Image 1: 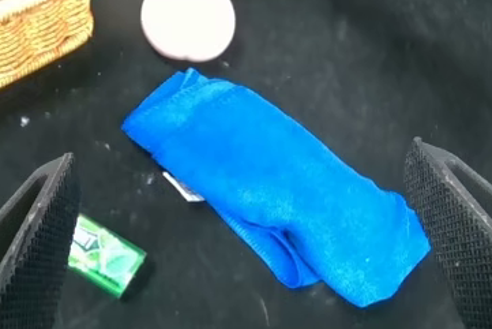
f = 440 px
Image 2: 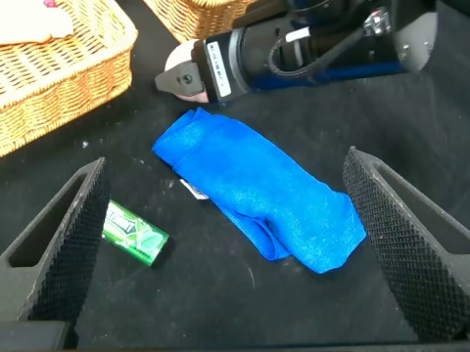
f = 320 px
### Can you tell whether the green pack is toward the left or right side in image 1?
left

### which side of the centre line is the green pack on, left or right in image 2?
left

